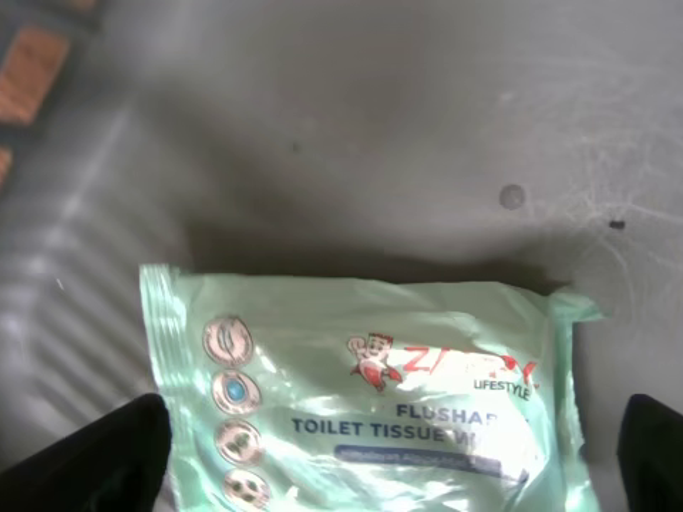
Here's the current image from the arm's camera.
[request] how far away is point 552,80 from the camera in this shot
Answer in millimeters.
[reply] 114
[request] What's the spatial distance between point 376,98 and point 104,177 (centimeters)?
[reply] 9.1
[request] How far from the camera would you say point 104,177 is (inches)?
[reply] 6.1
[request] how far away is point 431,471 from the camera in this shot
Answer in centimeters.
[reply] 11.4
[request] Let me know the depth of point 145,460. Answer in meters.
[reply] 0.090
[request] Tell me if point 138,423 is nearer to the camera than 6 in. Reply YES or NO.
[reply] YES.
